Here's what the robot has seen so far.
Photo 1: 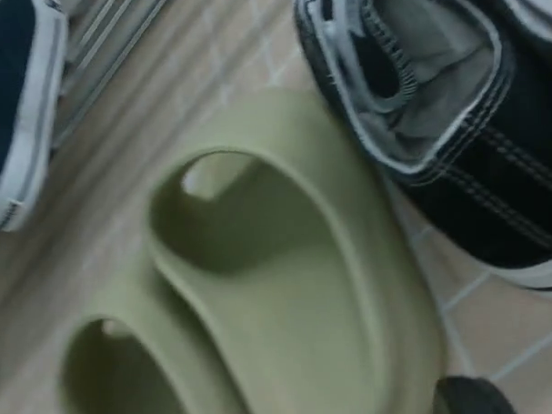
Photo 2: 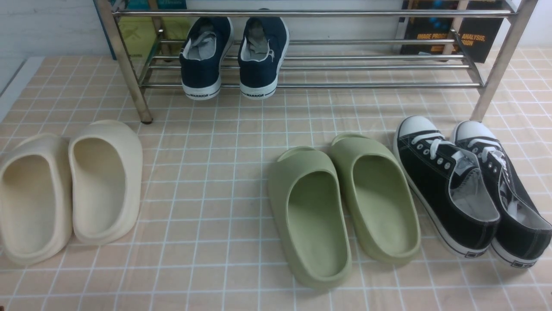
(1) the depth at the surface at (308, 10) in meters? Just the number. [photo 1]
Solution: 0.330
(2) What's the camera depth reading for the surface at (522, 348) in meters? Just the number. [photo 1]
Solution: 0.297
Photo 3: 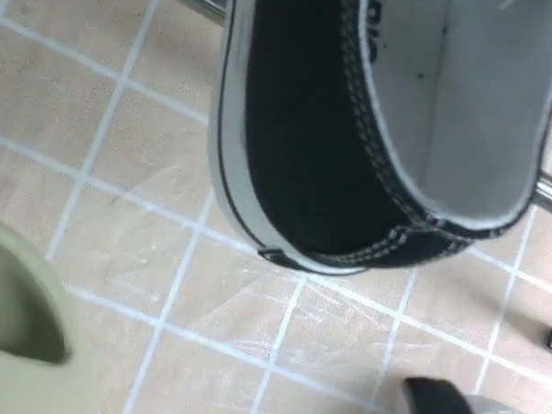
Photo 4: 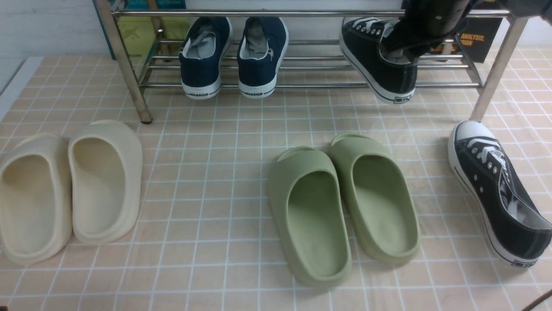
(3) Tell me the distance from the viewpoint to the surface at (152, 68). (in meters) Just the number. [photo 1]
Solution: 0.714
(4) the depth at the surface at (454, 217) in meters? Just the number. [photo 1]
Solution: 0.261
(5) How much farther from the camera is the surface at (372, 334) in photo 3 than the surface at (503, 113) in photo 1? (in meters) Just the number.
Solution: 0.091
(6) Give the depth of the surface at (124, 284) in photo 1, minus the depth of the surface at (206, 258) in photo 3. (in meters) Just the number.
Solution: 0.112
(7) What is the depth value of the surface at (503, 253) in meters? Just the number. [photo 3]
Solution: 0.362
